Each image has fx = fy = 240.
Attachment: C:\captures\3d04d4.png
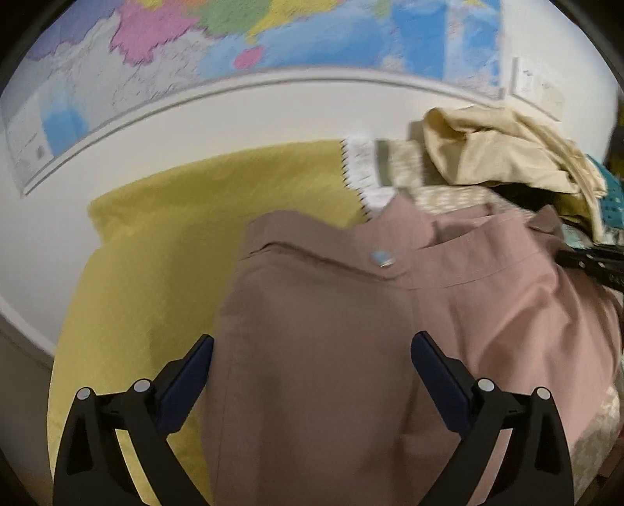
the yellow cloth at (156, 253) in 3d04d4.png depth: 26 centimetres
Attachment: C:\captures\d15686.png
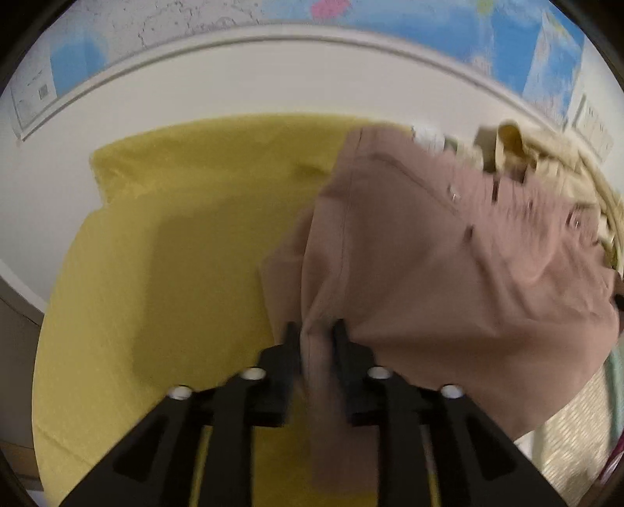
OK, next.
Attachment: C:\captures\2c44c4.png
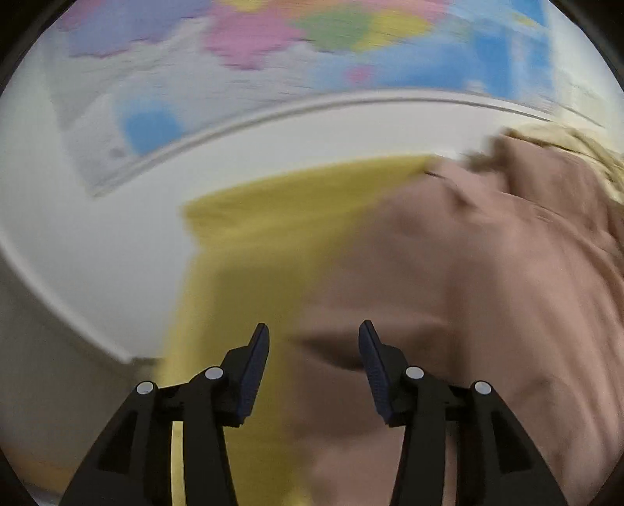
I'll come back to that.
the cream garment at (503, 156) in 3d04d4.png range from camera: 23 centimetres
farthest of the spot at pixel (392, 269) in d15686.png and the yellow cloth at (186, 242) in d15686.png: the yellow cloth at (186, 242) in d15686.png
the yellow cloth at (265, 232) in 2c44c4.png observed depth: 33 centimetres
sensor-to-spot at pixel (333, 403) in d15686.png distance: 9 centimetres
